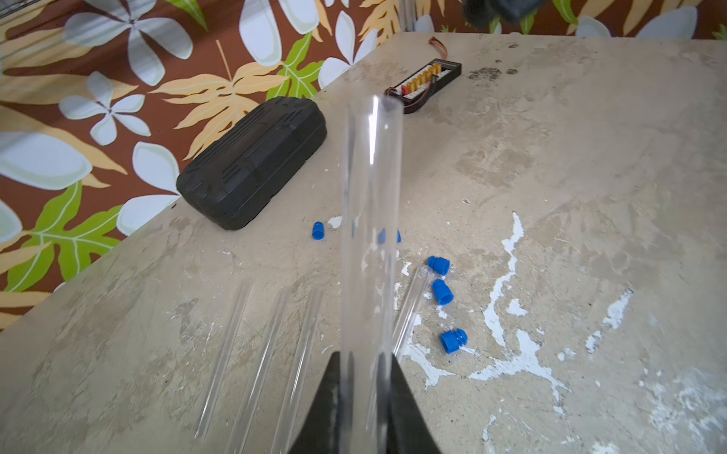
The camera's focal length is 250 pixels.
| range the surface at [536, 151] to the surface at [226, 346] | 44 centimeters |
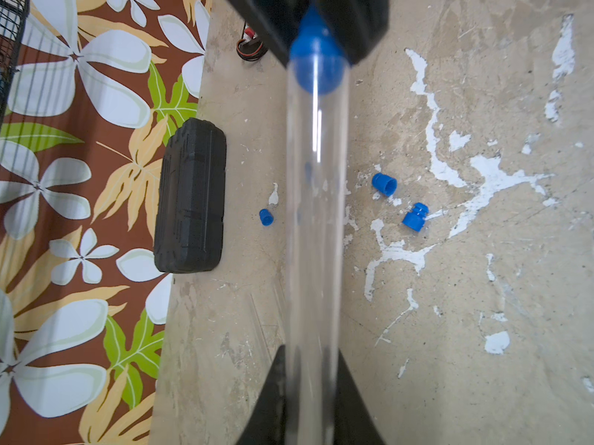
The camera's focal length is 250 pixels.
| range the surface at [194, 232] to the surface at [58, 25] | 43 centimeters |
